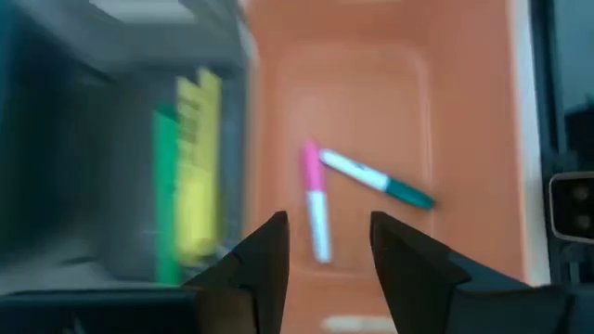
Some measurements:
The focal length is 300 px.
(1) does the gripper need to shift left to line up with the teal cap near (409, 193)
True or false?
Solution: False
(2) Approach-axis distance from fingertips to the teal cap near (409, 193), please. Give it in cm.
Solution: Around 10.0 cm to go.
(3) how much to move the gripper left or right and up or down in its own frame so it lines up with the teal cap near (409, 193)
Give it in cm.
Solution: Shift 6.9 cm right and 3.4 cm down.
